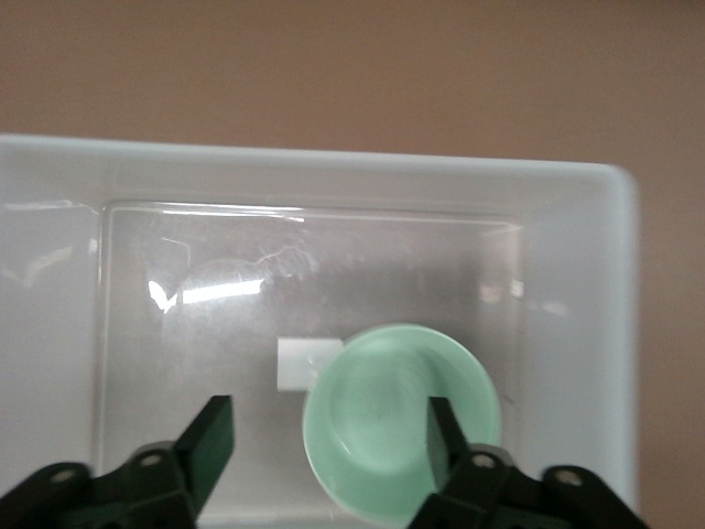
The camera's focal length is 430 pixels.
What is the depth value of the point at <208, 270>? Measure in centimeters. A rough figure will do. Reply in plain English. The range from the camera to the point at <208, 270> is 30cm.
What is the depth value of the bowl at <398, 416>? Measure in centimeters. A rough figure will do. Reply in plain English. The range from the camera to the bowl at <398, 416> is 31cm.
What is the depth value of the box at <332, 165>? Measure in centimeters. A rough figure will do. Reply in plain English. The range from the camera to the box at <332, 165> is 22cm.
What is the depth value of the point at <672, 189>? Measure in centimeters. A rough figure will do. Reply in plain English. The range from the camera to the point at <672, 189> is 33cm.
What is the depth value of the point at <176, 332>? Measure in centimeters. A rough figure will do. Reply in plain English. The range from the camera to the point at <176, 332> is 30cm.
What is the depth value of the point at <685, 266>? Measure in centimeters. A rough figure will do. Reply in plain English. The range from the camera to the point at <685, 266> is 33cm.
